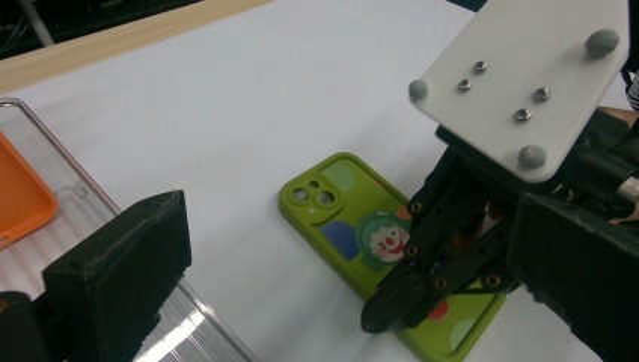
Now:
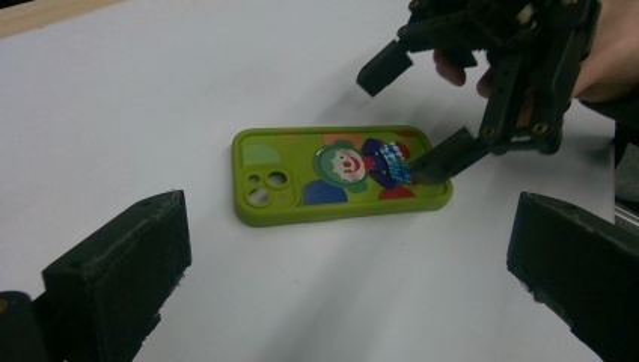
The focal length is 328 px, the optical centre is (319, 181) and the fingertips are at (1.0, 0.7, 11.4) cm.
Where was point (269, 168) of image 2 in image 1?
[331, 188]
